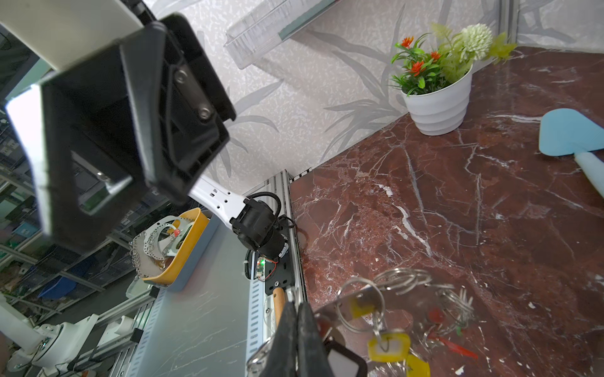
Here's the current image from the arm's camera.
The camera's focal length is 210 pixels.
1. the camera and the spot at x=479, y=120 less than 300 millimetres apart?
No.
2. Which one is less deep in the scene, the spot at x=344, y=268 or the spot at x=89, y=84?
The spot at x=89, y=84.
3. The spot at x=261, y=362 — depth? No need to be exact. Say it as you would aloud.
One hundred thirty millimetres.
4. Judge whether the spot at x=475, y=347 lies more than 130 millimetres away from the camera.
Yes.
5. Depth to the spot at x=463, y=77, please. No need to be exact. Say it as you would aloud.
Four hundred seven millimetres.
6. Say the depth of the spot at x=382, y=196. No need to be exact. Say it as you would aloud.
Four hundred seventy-four millimetres.
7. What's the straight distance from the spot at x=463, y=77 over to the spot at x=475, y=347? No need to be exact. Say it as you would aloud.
Four hundred twenty-three millimetres.
